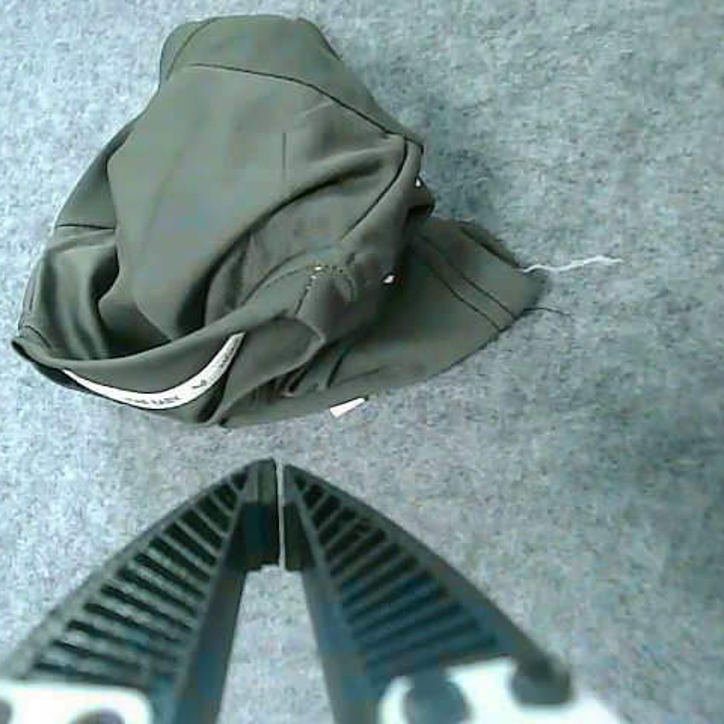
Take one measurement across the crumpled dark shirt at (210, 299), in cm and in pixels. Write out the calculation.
Actual size ≈ 13.2 cm
Opposite edges: (103, 398), (400, 126)
Size in the image = sqrt((400 - 103)^2 + (398 - 126)^2) = 403 px
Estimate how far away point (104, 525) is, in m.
0.283
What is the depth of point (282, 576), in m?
0.250
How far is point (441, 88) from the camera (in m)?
0.265
